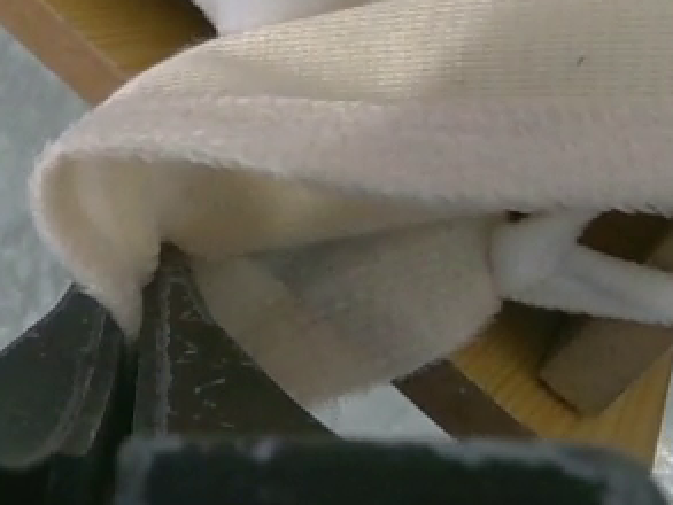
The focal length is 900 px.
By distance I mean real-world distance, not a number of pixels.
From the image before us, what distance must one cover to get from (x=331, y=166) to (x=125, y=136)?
0.075 feet

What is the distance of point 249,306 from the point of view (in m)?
0.127

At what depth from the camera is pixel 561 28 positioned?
97 mm

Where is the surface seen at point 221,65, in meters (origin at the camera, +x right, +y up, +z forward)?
(-0.013, 0.022, 0.101)

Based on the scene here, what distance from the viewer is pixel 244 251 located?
124 mm

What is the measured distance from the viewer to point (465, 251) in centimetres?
12.8

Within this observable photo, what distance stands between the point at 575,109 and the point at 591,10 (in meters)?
0.011

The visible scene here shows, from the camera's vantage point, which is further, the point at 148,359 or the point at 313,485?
the point at 148,359

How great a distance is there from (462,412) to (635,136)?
0.205 feet

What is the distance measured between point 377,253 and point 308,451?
0.303 ft

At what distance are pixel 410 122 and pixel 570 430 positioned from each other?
0.243 feet

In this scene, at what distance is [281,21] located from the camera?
109 mm

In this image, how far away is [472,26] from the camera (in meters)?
0.097

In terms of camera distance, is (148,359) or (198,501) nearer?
(198,501)

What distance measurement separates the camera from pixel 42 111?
28.2 cm

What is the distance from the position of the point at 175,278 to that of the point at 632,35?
6.0 centimetres

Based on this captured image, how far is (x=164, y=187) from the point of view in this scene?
113 millimetres

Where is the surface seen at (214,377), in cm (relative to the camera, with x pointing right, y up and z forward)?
(-1.2, -1.2, 8.8)

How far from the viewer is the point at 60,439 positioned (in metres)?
0.069

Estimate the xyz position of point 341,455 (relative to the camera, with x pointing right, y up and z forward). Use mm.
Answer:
(0, -7, 35)
